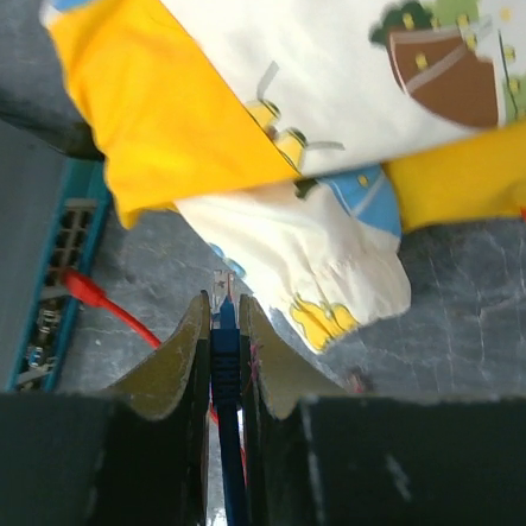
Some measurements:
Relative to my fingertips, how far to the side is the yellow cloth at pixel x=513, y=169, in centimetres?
Laterally, the yellow cloth at pixel x=513, y=169 lies away from the gripper tips by 11.6cm right.
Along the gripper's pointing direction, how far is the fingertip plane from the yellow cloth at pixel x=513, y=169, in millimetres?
In the pointing direction, the distance still to close between the jaws and the yellow cloth at pixel x=513, y=169 is 62mm.
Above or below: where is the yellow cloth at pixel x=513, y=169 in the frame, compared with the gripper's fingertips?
In the frame, the yellow cloth at pixel x=513, y=169 is above the gripper's fingertips.
